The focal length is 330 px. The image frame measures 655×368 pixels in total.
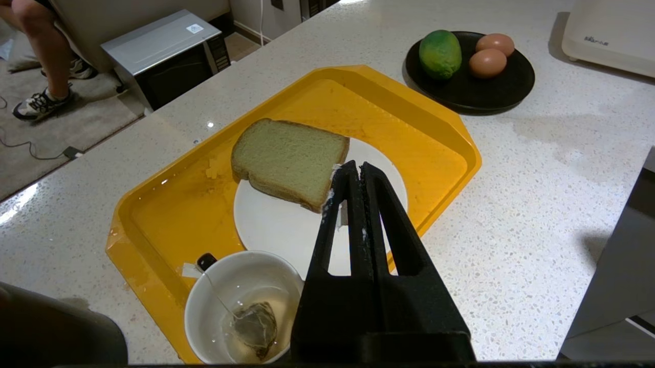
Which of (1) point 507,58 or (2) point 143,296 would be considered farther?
(1) point 507,58

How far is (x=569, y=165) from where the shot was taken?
445 millimetres

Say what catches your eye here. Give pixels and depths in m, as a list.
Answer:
- white mug (240, 301): 0.307 m

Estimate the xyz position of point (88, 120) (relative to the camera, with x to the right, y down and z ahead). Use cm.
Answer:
(-118.7, -33.6, 164.6)

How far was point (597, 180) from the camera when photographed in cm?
43.1

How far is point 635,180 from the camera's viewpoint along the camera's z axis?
1.410 feet

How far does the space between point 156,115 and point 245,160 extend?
20.5cm

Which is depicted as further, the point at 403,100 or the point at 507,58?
the point at 507,58

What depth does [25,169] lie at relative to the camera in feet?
4.828

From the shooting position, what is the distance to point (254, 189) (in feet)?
1.337

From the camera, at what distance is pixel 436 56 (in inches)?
19.48

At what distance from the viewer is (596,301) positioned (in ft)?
2.500

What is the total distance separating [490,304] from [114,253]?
396 mm

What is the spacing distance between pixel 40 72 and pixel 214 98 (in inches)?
78.59

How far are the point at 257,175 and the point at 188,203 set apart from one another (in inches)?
3.85

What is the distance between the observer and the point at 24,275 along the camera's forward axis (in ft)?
1.219

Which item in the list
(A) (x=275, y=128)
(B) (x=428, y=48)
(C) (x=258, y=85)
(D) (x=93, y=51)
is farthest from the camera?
(D) (x=93, y=51)

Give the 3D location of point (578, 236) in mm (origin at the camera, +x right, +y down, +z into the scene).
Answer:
(290, 55, 386)
